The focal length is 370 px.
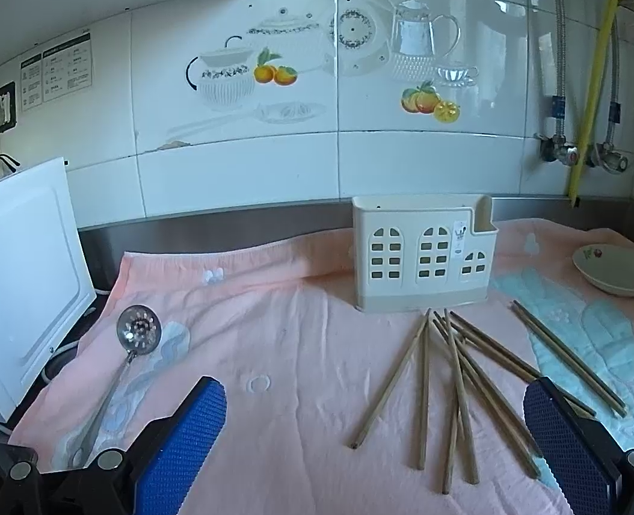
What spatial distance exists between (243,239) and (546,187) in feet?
1.818

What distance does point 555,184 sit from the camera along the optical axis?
591 millimetres

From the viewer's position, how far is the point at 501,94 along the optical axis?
0.526 metres

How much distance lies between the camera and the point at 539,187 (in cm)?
59.5

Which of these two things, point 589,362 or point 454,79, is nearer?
point 589,362

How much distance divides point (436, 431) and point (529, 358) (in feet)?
0.527

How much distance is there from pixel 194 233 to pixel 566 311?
581mm

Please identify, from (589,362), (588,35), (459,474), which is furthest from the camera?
(588,35)

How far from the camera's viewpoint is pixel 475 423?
0.292 m

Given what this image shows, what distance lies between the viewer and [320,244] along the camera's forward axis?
0.569 m

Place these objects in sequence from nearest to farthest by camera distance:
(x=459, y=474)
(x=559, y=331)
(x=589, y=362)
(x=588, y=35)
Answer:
1. (x=459, y=474)
2. (x=589, y=362)
3. (x=559, y=331)
4. (x=588, y=35)

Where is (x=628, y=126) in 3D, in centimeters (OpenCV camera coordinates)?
(63.6, -29.5, 53.5)

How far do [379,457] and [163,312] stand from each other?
1.210 ft

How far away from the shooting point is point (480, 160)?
572 mm

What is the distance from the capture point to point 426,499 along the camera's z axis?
0.753 feet

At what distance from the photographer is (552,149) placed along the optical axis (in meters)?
0.542

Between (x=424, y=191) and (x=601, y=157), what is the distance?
1.216ft

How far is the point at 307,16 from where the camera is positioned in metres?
0.473

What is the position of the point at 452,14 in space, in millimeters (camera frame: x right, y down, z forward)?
(197, -395, 472)

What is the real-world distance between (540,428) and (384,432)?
0.240 meters

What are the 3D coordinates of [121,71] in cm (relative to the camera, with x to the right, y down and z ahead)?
(-32.5, -29.6, 48.3)

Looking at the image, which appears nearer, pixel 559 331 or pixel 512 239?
pixel 559 331

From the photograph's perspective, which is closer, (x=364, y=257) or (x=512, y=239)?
(x=364, y=257)
